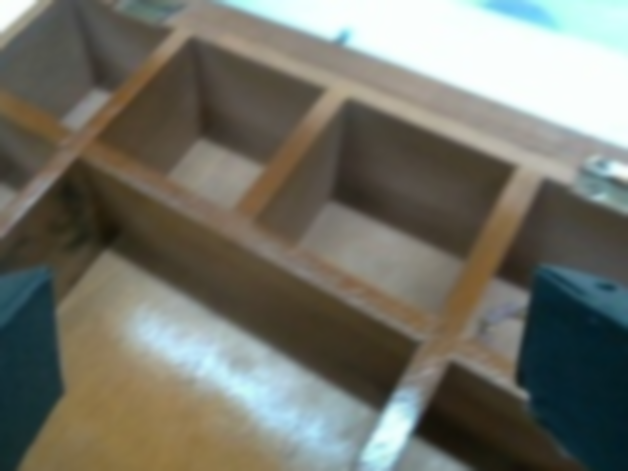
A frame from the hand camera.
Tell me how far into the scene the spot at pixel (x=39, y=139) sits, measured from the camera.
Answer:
About 7.0 inches.
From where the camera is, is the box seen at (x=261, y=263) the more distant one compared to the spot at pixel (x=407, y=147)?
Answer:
No.
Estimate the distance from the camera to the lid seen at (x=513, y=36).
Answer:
About 10.5 inches.
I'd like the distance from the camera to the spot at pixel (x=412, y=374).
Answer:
About 5.4 inches.
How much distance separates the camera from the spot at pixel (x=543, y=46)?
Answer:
About 10.3 inches.
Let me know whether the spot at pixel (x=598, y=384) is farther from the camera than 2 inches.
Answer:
Yes.
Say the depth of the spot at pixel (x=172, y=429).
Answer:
About 6.9 inches.
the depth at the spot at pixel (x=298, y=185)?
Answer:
About 7.0 inches.
